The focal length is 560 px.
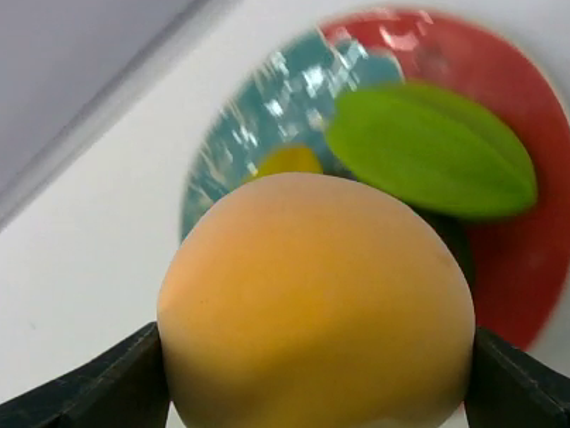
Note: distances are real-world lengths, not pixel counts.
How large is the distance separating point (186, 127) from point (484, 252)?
0.709ft

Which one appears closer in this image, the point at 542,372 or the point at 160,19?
the point at 542,372

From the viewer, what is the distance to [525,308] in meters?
0.223

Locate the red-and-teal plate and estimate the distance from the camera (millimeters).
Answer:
(546, 240), 226 millimeters

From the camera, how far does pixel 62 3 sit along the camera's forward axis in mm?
375

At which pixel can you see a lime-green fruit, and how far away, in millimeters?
(432, 151), 224 millimeters

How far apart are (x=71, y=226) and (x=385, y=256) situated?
345mm

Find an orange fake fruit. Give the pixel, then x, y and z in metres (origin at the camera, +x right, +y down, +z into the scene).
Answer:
(312,304), at (0.005, 0.018, 0.108)

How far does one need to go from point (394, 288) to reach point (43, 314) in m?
0.358

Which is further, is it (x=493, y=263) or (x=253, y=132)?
(x=253, y=132)

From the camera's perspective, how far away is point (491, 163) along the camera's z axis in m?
0.216

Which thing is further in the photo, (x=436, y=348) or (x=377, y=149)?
(x=377, y=149)

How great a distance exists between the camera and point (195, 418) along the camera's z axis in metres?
0.121

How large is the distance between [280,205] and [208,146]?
0.219 metres

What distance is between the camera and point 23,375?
15.84 inches

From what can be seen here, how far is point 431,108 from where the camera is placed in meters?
0.233

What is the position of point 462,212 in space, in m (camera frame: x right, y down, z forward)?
(0.071, 0.000, 0.218)

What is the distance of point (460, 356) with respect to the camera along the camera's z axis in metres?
0.119

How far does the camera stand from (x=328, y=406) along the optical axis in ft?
0.357

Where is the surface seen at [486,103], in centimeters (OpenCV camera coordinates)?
(9.4, -5.1, 25.8)
